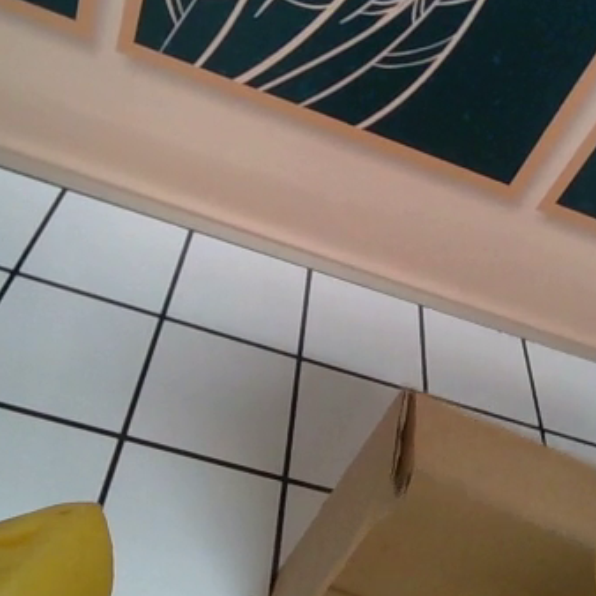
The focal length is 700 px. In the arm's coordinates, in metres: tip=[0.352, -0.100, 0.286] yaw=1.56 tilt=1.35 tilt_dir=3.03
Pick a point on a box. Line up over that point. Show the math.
Box: at (489, 536)
Spot straight below the gripper: below the picture
Error right in the picture ≈ 0.127 m
Error up in the picture ≈ 0.106 m
Picture right, in the arm's axes = (cos(yaw), sin(yaw)) = (cos(1.56), sin(1.56)) = (0.011, 1.000)
Picture up, in the arm's axes = (-sin(yaw), cos(yaw)) = (-1.000, 0.011)
Move = error right × picture right + error up × picture up = 0.127 × (0.011, 1.000) + 0.106 × (-1.000, 0.011) = (-0.105, 0.128) m
Target = tip + move = (0.352, -0.100) + (-0.105, 0.128) = (0.247, 0.028) m
Distance to move = √((-0.105)² + 0.128²) = 0.166 m
Already lined up (within 0.02 m)? 0.166 ≥ 0.02, so no
